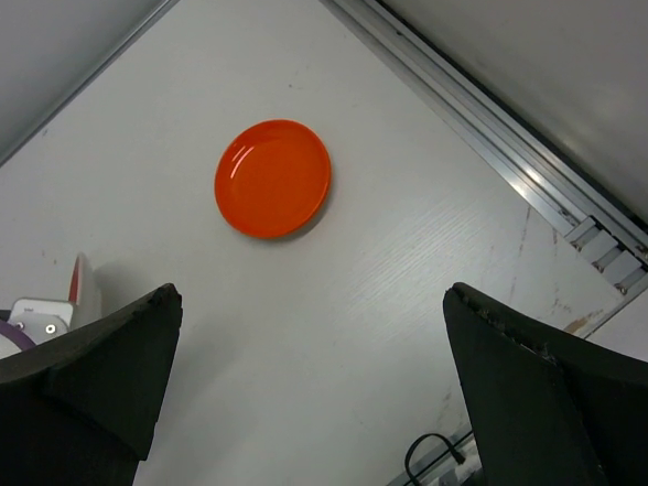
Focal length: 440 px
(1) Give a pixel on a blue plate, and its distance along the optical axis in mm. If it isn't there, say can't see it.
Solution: can't see it
(2) The metal rail at pixel 487,122 — how far ahead of the fingertips along the approach axis? If it isn't there, say can't see it.
Solution: 339mm
(3) Where in the image do you see an orange plate, and how far from the camera (in mm)? If it isn't there, say can't see it.
Solution: 273,177, 539mm
